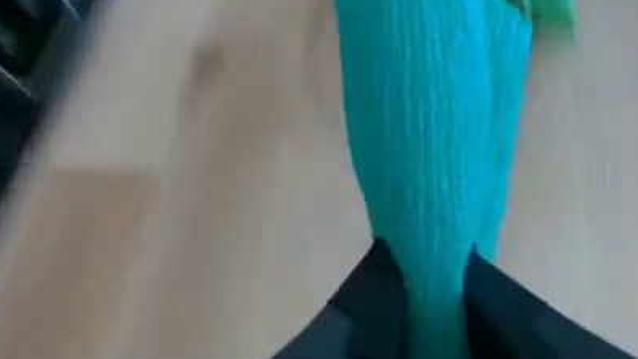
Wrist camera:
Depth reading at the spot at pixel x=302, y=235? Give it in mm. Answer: 163 millimetres
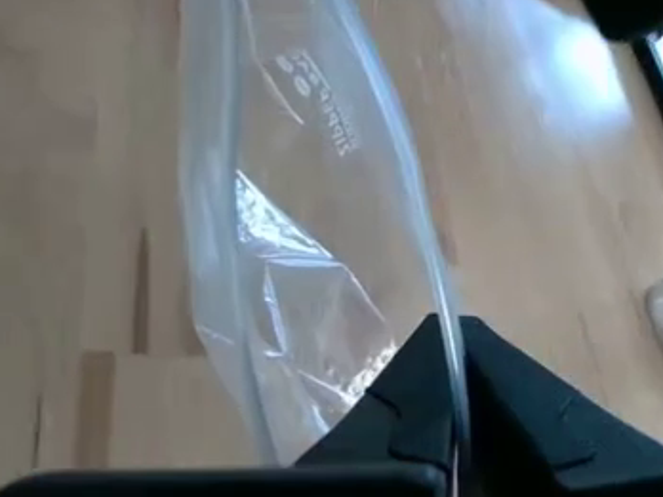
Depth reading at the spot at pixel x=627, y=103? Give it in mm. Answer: 525 millimetres
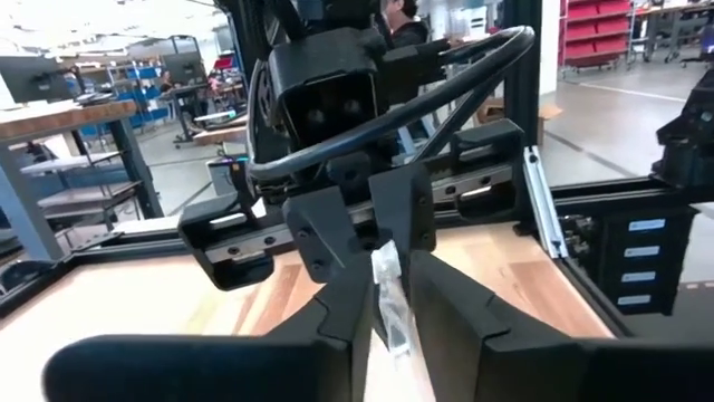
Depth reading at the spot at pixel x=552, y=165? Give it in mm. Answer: 2918 millimetres
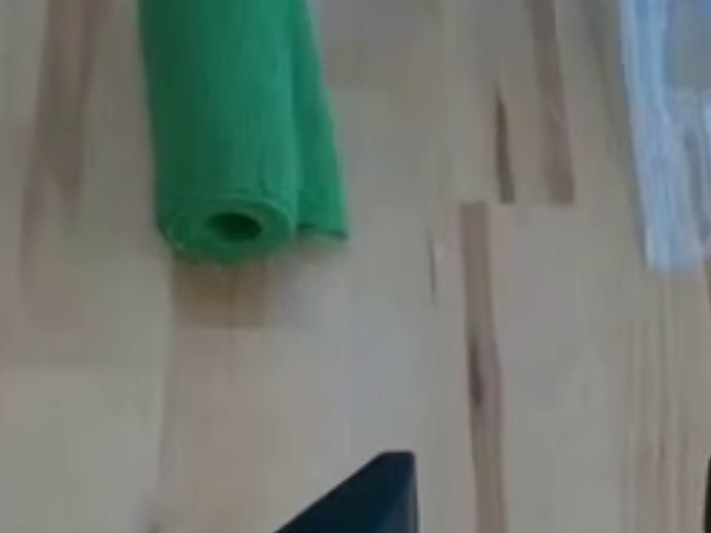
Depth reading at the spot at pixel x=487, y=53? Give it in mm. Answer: 340 millimetres
